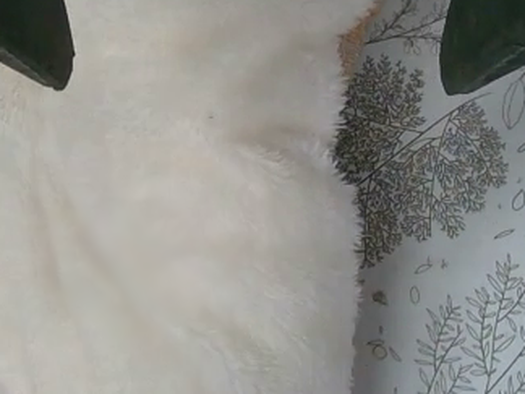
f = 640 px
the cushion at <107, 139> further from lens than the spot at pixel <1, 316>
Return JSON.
{"answer": false}
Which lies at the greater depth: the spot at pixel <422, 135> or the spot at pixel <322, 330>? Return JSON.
{"answer": "spot at pixel <422, 135>"}
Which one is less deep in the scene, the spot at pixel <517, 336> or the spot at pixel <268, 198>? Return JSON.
{"answer": "spot at pixel <268, 198>"}
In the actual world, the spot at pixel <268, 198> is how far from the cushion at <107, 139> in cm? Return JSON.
{"answer_cm": 6.0}
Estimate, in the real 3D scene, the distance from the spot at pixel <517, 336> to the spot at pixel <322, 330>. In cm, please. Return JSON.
{"answer_cm": 10.4}
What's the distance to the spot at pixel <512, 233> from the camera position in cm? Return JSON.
{"answer_cm": 26.5}
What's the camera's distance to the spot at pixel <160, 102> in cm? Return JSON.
{"answer_cm": 19.9}
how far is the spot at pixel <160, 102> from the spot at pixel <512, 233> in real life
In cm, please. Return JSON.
{"answer_cm": 15.7}
